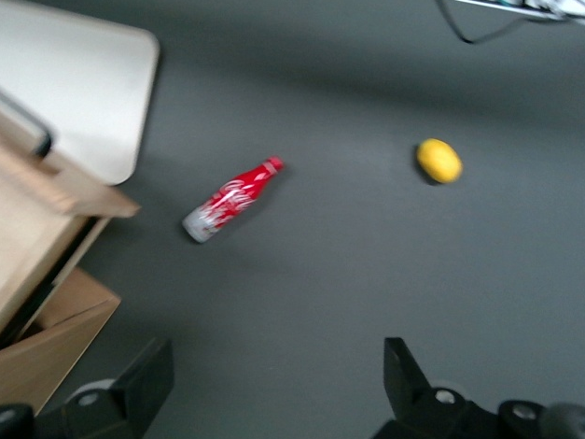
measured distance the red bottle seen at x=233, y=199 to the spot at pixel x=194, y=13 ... 33.8 centimeters
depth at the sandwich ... no sandwich in view
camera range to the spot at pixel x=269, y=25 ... 63.0 centimeters
